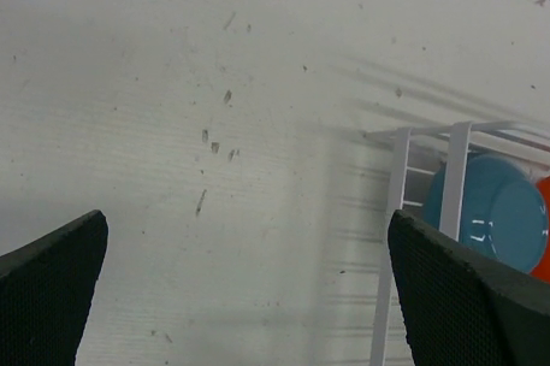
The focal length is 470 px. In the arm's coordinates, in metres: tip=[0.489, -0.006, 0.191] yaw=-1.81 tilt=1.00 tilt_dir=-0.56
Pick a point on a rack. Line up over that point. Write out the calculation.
Rack: pixel (432, 152)
Going straight down, the gripper lands at: (128, 222)
Gap right in the picture ≈ 0.270 m
Gap up in the picture ≈ 0.061 m
Picture right, in the arm's axes = (cos(yaw), sin(yaw)) = (cos(-1.81), sin(-1.81)) = (-0.237, -0.972)
Picture up, in the arm's axes = (-sin(yaw), cos(yaw)) = (0.972, -0.237)
Move = gap right × picture right + gap up × picture up = 0.270 × (-0.237, -0.972) + 0.061 × (0.972, -0.237) = (-0.005, -0.277) m
Goal = tip + move = (0.489, -0.006) + (-0.005, -0.277) = (0.484, -0.283) m
Distance to move = √((-0.005)² + (-0.277)²) = 0.277 m
Already lined up (within 0.02 m)? 0.277 ≥ 0.02, so no
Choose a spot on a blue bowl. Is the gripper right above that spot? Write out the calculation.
Blue bowl: pixel (504, 220)
Going straight down, the gripper lands at: (128, 222)
Gap right in the picture ≈ 0.253 m
Gap up in the picture ≈ 0.001 m
Picture right, in the arm's axes = (cos(yaw), sin(yaw)) = (cos(-1.81), sin(-1.81)) = (-0.237, -0.972)
Picture up, in the arm's axes = (-sin(yaw), cos(yaw)) = (0.972, -0.237)
Move = gap right × picture right + gap up × picture up = 0.253 × (-0.237, -0.972) + 0.001 × (0.972, -0.237) = (-0.059, -0.246) m
Goal = tip + move = (0.489, -0.006) + (-0.059, -0.246) = (0.430, -0.252) m
Distance to move = √((-0.059)² + (-0.246)²) = 0.253 m
Lined up (within 0.02 m)? 0.253 ≥ 0.02, so no
